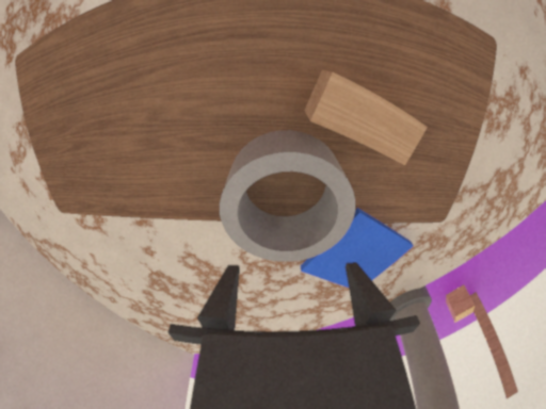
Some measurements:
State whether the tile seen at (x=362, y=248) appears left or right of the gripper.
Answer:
right
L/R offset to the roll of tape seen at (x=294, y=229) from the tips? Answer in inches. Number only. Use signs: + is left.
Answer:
-0.3
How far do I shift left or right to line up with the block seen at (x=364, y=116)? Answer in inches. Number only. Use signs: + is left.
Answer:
-1.9
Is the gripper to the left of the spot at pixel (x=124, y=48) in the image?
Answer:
No
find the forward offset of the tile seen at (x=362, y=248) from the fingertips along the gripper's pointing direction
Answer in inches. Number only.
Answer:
3.7
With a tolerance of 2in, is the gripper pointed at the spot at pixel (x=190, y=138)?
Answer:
No
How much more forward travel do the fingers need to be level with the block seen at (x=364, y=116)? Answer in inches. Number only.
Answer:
2.4
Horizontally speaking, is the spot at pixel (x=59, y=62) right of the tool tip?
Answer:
No
